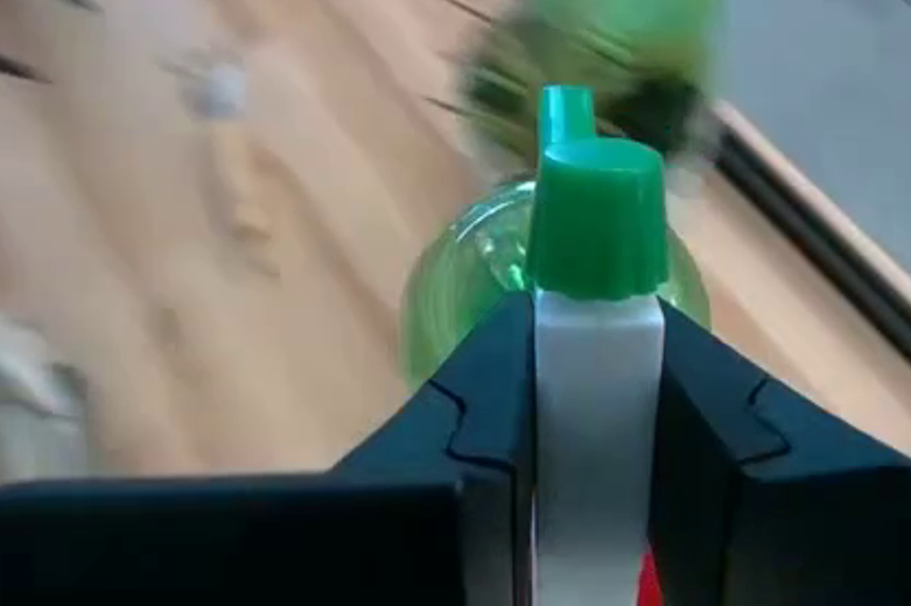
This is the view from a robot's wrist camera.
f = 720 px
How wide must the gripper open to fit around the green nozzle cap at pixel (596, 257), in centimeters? 1.6 cm.
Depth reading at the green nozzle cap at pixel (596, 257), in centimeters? 8.2 cm.
